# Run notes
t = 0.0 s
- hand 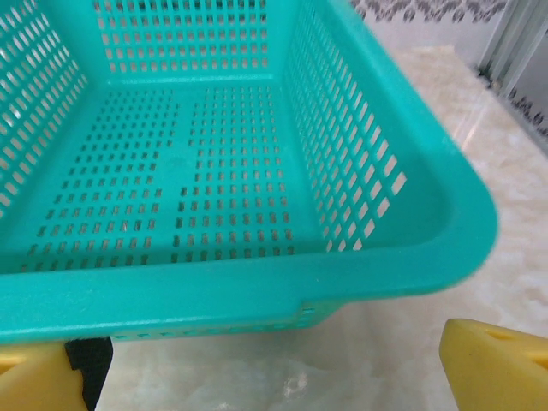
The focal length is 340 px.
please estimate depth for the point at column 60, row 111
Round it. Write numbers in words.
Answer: twenty-eight centimetres
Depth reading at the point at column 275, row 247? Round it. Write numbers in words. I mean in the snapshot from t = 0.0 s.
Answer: twenty-two centimetres
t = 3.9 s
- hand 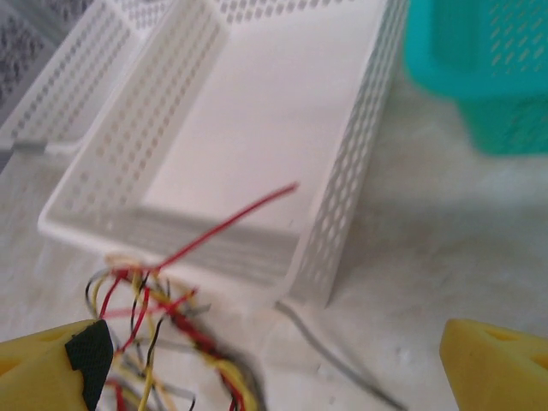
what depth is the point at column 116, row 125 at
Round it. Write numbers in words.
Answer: thirty-four centimetres
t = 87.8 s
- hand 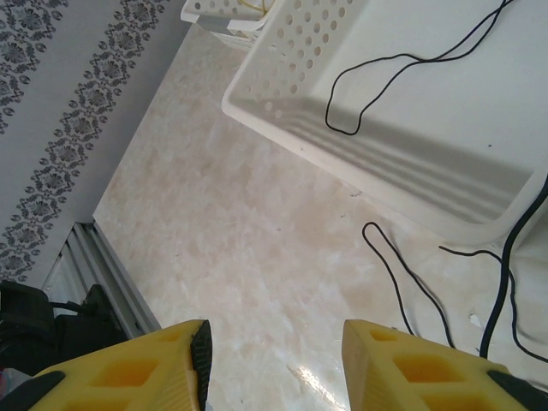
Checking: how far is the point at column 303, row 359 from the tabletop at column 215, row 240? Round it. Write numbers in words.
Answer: seventeen centimetres
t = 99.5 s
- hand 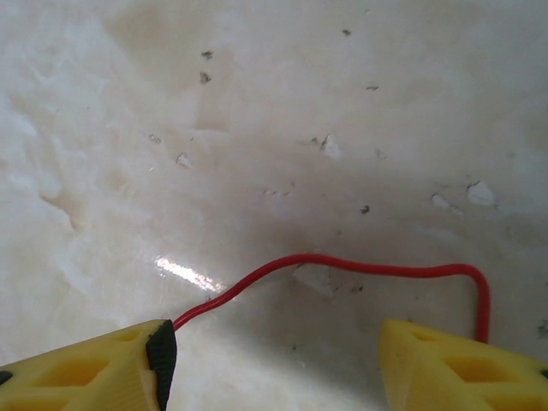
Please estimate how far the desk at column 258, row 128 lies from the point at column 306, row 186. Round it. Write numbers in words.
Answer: three centimetres
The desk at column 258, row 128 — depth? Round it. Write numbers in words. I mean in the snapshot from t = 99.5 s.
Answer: twelve centimetres
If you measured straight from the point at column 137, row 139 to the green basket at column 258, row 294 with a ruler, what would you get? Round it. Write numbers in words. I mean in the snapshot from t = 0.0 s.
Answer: twenty-five centimetres
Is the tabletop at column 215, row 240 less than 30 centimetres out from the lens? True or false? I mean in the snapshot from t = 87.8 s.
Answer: false
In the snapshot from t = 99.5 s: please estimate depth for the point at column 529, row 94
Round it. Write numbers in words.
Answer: ten centimetres
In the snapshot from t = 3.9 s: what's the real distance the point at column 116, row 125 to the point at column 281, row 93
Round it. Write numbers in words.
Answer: seventeen centimetres
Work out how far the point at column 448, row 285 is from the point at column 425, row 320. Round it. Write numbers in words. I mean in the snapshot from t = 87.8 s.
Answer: three centimetres
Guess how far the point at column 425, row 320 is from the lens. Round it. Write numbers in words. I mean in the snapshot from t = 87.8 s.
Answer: twenty-two centimetres
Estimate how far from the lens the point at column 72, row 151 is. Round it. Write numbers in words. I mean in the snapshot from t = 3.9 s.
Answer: thirty-two centimetres
